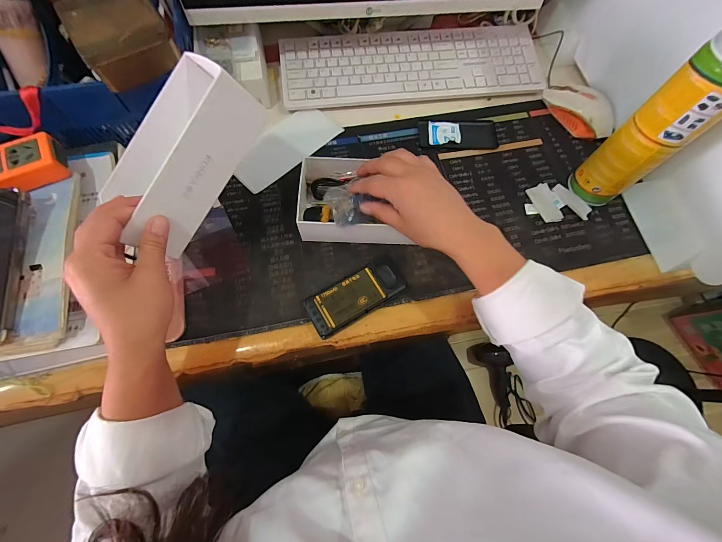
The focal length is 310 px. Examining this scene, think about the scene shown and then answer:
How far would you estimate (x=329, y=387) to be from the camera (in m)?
0.640

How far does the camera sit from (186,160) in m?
0.264

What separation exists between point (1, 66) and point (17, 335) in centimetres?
33.6

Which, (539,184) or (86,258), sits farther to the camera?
(539,184)

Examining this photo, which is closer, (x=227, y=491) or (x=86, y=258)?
(x=86, y=258)

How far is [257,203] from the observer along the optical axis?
430mm

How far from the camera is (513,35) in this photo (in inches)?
20.77

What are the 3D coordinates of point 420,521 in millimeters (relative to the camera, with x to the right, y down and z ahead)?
(41, 174, 212)

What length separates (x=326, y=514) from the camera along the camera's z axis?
0.763 ft

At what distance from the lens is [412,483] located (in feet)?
0.778

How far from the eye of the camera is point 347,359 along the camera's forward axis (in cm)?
65.9

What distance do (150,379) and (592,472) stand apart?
1.107 ft

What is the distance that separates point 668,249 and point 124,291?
24.82 inches

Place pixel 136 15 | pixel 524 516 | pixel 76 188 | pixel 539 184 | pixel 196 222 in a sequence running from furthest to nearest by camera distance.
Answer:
pixel 539 184
pixel 76 188
pixel 136 15
pixel 196 222
pixel 524 516

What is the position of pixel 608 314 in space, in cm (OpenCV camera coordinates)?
(92.5, 16.4, 114.7)

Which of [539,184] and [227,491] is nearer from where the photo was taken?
[539,184]

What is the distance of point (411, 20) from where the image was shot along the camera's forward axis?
54.4 cm

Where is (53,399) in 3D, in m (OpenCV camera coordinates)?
(-0.343, 0.143, 0.342)

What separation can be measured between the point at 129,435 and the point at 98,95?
0.392 metres

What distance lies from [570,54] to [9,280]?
847 millimetres

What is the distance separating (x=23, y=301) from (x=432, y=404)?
1.831 ft

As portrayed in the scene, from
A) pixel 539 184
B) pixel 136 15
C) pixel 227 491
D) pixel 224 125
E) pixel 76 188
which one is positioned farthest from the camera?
pixel 227 491

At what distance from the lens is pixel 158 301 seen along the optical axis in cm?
25.6
